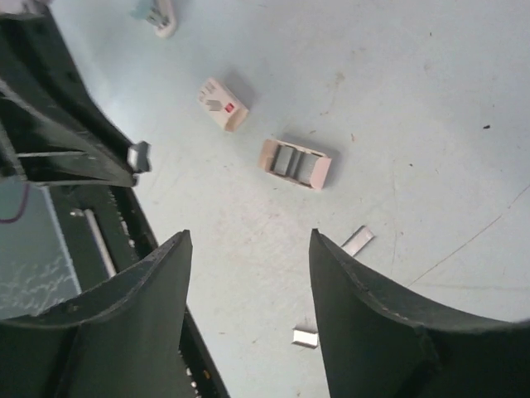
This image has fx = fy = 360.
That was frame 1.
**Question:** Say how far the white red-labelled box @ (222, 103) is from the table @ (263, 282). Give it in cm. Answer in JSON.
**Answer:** {"result_cm": 18.0}

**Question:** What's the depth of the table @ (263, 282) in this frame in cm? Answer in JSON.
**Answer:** {"result_cm": 33.9}

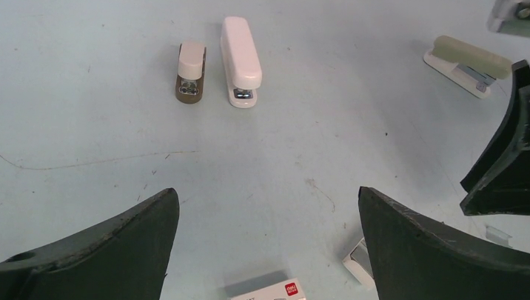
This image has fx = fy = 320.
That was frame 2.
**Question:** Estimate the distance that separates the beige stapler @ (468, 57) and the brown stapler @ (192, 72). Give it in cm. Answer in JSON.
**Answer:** {"result_cm": 36.9}

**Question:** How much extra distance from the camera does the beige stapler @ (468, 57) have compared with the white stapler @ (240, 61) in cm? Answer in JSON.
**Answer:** {"result_cm": 11.1}

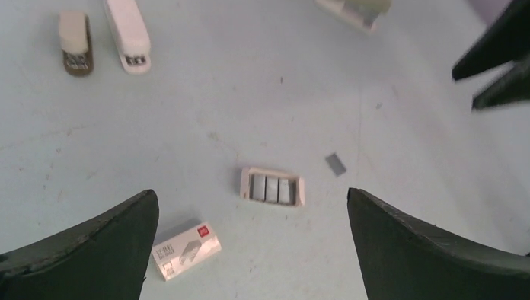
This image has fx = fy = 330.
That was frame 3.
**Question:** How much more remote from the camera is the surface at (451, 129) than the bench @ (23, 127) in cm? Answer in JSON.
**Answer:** {"result_cm": 19.4}

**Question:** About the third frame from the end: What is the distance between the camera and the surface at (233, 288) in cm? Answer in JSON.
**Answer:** {"result_cm": 35.6}

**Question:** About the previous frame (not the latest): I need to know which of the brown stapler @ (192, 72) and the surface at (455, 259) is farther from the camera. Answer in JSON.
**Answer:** {"result": "brown stapler @ (192, 72)"}

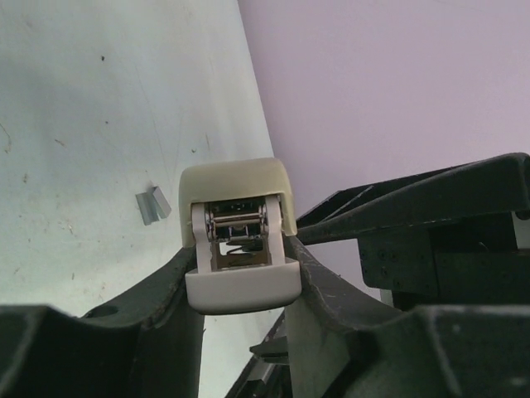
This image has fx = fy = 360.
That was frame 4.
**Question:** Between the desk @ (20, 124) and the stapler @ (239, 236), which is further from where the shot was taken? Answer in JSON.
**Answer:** {"result": "desk"}

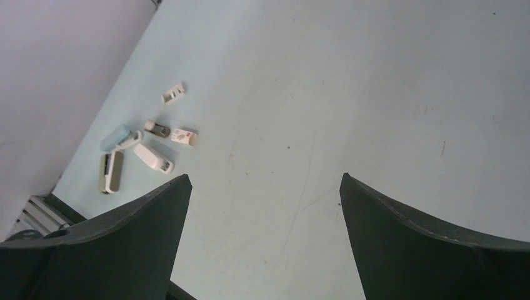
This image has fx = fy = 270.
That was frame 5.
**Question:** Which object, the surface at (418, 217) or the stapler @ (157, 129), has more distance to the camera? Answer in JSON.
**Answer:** {"result": "stapler @ (157, 129)"}

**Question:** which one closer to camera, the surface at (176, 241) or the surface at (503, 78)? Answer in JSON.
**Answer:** {"result": "surface at (176, 241)"}

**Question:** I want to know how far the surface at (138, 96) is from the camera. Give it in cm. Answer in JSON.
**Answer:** {"result_cm": 74.1}

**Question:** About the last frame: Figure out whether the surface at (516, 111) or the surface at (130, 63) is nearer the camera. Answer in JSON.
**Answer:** {"result": "surface at (516, 111)"}

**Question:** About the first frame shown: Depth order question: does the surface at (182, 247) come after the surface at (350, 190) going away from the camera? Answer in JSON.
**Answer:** {"result": false}

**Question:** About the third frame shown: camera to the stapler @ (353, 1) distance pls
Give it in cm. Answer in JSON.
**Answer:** {"result_cm": 48.5}

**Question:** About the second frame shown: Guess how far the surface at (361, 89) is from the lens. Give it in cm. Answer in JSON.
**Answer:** {"result_cm": 40.0}

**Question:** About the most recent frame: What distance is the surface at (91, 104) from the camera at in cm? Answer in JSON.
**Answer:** {"result_cm": 83.4}

